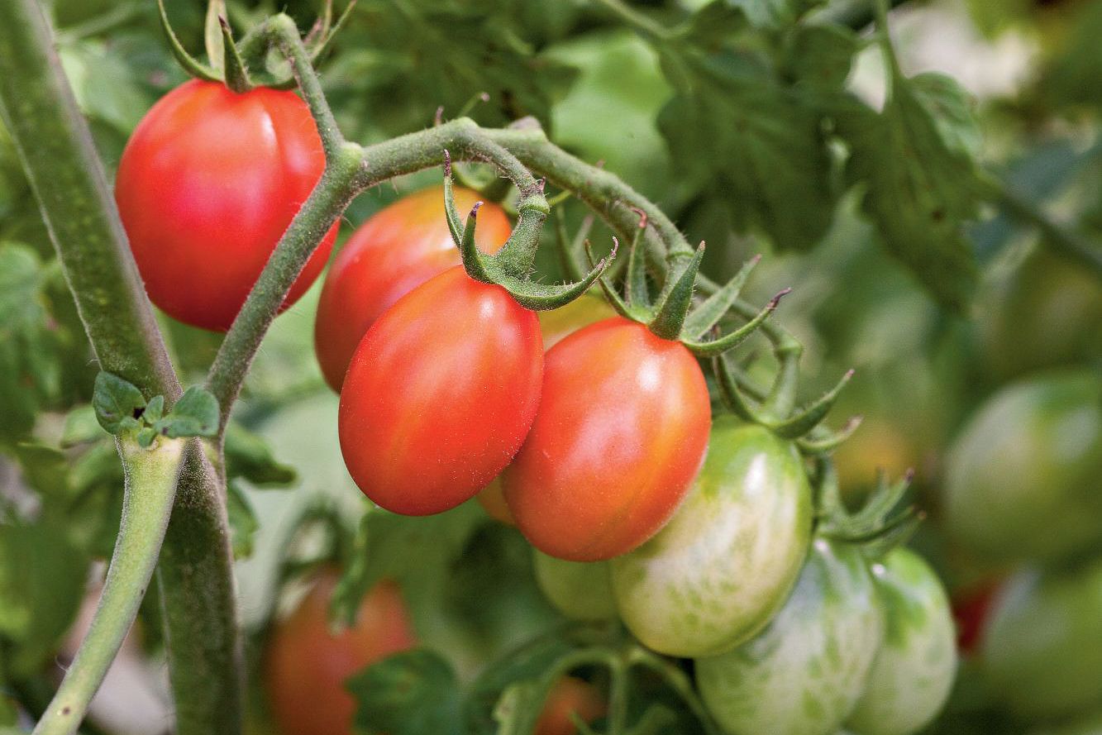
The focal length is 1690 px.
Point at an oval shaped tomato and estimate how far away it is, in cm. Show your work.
Pixel: (216, 196)
Edges: (181, 320), (247, 93)
Apparent span = √((247 - 181)² + (320 - 93)²) = 236 px
Physical span ≈ 4.2 cm
Distance from the camera = focal length · physical span / apparent span = 1690 · 4.2 / 236 = 30.1 cm
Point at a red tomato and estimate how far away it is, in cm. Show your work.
Pixel: (440, 393)
Edges: (383, 506), (495, 285)
Apparent span = √((495 - 383)² + (506 - 285)²) = 248 px
Physical span ≈ 4.1 cm
Distance from the camera = focal length · physical span / apparent span = 1690 · 4.1 / 248 = 27.9 cm
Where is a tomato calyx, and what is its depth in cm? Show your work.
Pixel: (512, 251)
Edges: (444, 198), (576, 298)
Apparent span = √((576 - 444)² + (298 - 198)²) = 166 px
Physical span ≈ 2.7 cm
Distance from the camera = focal length · physical span / apparent span = 1690 · 2.7 / 166 = 27.5 cm
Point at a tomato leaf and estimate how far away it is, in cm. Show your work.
Pixel: (917, 181)
Edges: (895, 77), (955, 308)
Apparent span = √((955 - 895)² + (308 - 77)²) = 239 px
Physical span ≈ 5.7 cm
Distance from the camera = focal length · physical span / apparent span = 1690 · 5.7 / 239 = 40.3 cm
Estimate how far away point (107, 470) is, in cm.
36.9
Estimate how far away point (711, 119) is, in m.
0.405
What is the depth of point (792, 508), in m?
0.316
